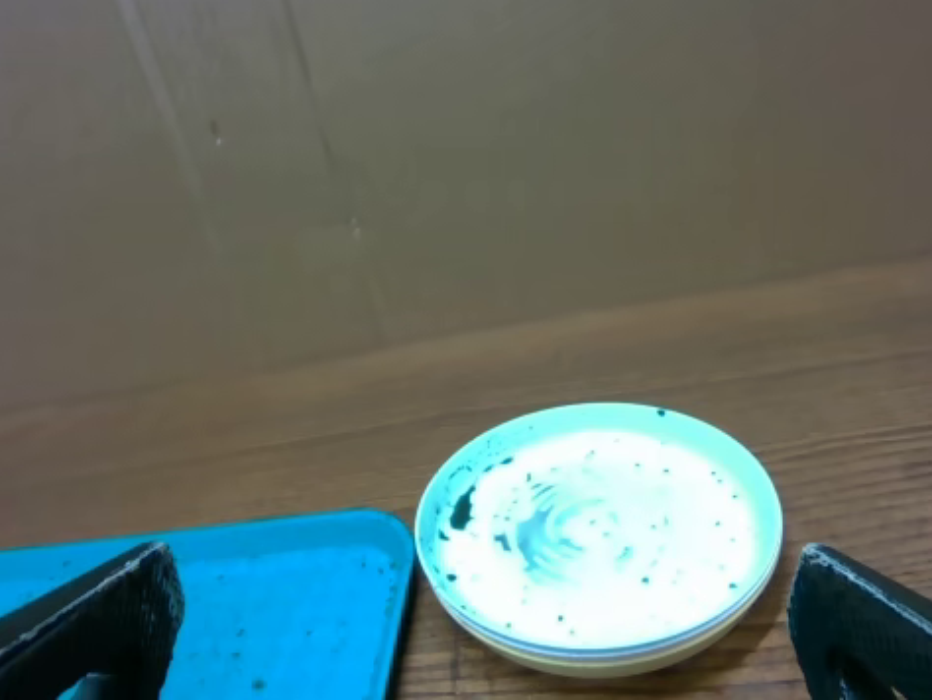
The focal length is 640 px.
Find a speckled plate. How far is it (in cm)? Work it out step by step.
Position in the image: (602, 525)
Opposite edges: (417, 531), (781, 531)
Size in the image = 781 − 417 = 364 px
True size ≈ 18.0 cm
Distance = focal length × true size / size in the image = 640 × 18.0 / 364 = 31.6 cm
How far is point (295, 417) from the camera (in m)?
0.555
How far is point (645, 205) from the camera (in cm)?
57.8
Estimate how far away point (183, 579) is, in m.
0.389
